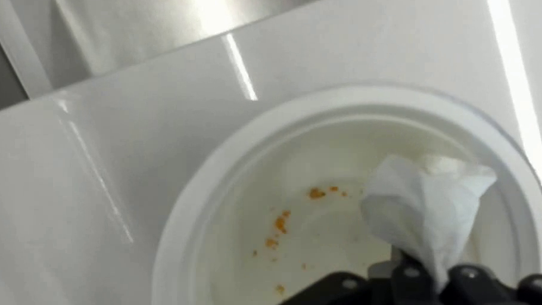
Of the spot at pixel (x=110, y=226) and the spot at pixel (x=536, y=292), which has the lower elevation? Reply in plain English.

The one that's lower is the spot at pixel (x=110, y=226).

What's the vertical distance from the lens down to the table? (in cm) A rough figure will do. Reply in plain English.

The lens's height over the table is 21 centimeters.

